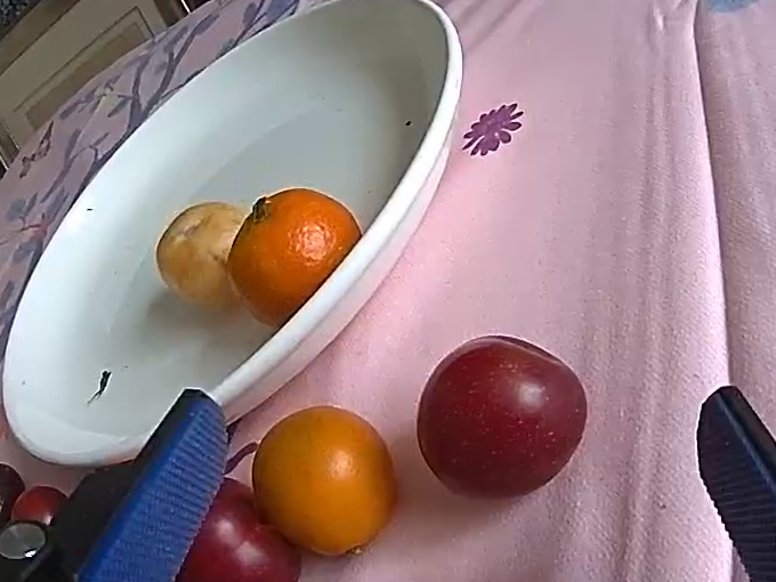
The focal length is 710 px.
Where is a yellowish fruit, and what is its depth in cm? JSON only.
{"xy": [196, 243], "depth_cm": 24.5}
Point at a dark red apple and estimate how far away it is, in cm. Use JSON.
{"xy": [501, 419], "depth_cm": 14.4}
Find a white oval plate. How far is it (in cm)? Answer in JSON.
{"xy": [342, 99], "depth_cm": 32.9}
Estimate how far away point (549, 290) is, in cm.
20.0
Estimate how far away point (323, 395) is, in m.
0.217
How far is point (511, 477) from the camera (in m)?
0.146
